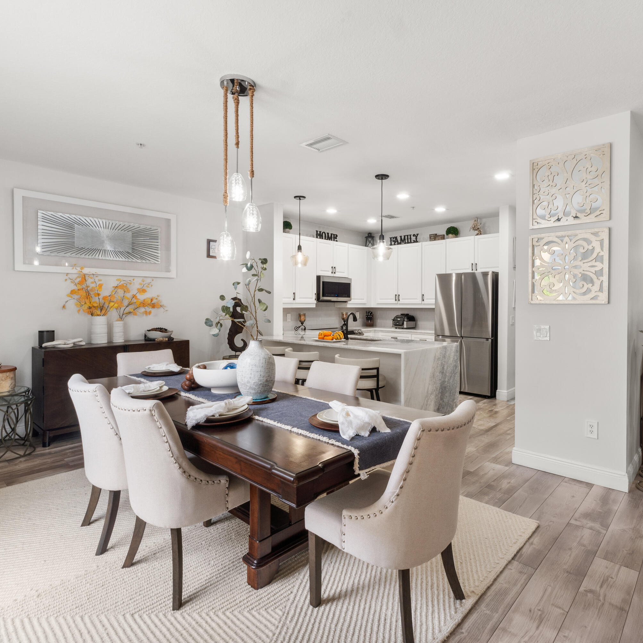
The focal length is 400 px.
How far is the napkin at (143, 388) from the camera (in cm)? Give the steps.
Edges: (121, 388), (164, 384)
Real span: about 28.3 cm
Apparent span = sqrt((164 - 121)^2 + (388 - 384)^2) = 43 px
Distance = focal length * real span / apparent span = 400 * 28.3 / 43 = 263.3 cm
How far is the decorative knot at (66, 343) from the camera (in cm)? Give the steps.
Edges: (41, 345), (84, 342)
Real span: about 44.3 cm
Apparent span = sqrt((84 - 41)^2 + (345 - 342)^2) = 43 px
Distance = focal length * real span / apparent span = 400 * 44.3 / 43 = 412.1 cm
